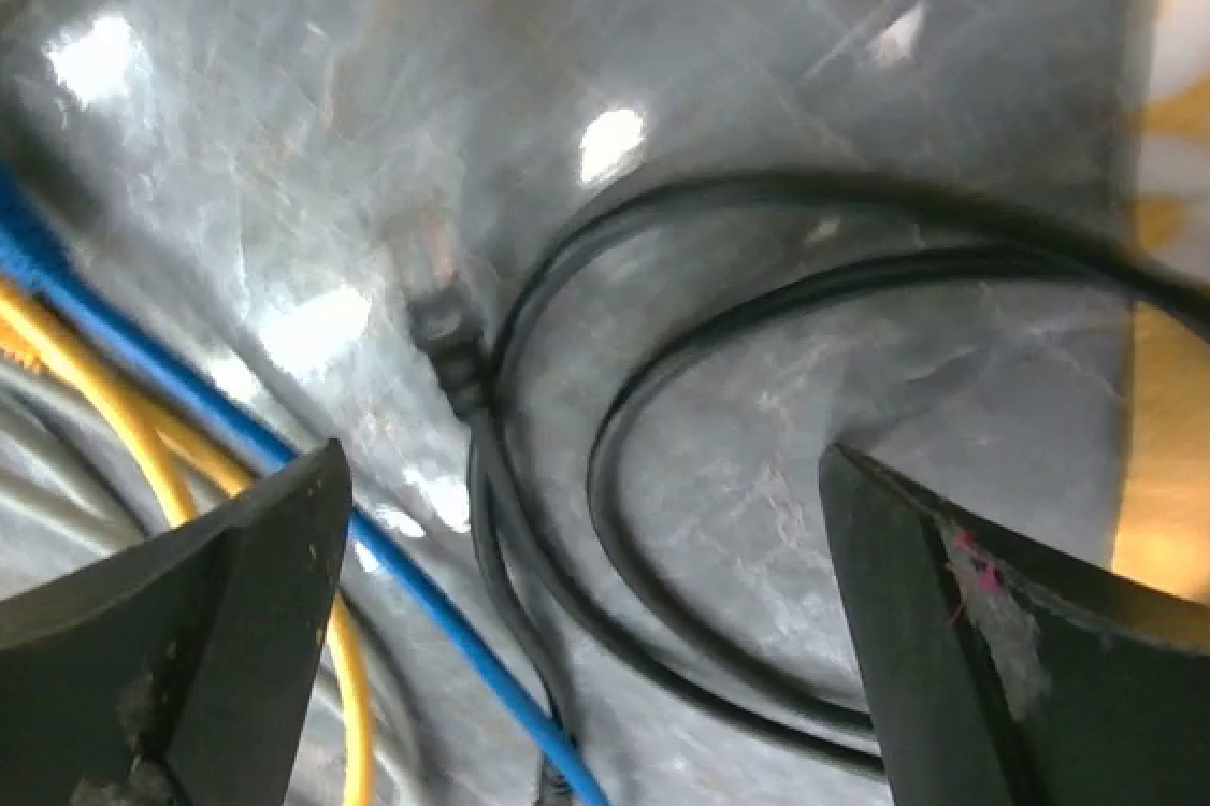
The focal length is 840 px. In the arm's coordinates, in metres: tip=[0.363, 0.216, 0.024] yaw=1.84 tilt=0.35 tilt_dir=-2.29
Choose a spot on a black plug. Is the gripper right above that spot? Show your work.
Black plug: pixel (443, 321)
Where the gripper would land: (597, 430)
Offset right in the picture ~ -0.029 m
Offset up in the picture ~ 0.020 m
Picture right, in the arm's axes = (cos(yaw), sin(yaw)) = (cos(1.84), sin(1.84)) = (-0.266, 0.964)
Picture up, in the arm's axes = (-sin(yaw), cos(yaw)) = (-0.964, -0.266)
Move = offset right * picture right + offset up * picture up = -0.029 * (-0.266, 0.964) + 0.020 * (-0.964, -0.266) = (-0.012, -0.033) m
New position = tip + move = (0.363, 0.216) + (-0.012, -0.033) = (0.351, 0.183) m
Distance to move = sqrt((-0.012)**2 + (-0.033)**2) = 0.035 m
Lined up (within 0.02 m)? 0.035 >= 0.02, so no
